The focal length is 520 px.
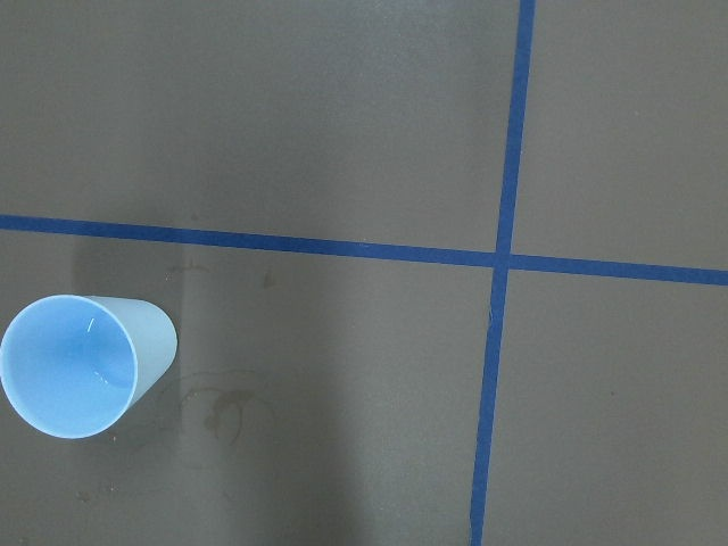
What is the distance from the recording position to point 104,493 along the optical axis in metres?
0.37

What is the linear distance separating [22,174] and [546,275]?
35.9 centimetres

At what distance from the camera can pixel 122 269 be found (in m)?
0.36

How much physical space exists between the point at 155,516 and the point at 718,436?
39.1 cm

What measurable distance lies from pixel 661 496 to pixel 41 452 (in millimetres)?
431

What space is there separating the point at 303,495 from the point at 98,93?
305 mm

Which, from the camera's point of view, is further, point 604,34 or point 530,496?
point 530,496

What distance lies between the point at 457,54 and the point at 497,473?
0.925 ft

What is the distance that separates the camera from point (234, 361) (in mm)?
359

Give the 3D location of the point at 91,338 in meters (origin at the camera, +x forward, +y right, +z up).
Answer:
(0.353, -0.183, -0.045)

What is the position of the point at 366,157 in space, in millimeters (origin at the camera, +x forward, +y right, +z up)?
(347, 2, 75)

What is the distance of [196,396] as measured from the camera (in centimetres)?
36.1

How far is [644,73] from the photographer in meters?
0.34

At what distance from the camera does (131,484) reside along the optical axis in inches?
14.43

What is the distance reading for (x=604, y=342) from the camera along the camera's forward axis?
351 millimetres

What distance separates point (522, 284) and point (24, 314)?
0.30 metres

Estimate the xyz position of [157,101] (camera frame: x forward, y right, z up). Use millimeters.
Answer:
(348, -137, 112)

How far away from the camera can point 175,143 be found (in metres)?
0.35

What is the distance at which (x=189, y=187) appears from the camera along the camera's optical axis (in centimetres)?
35.1
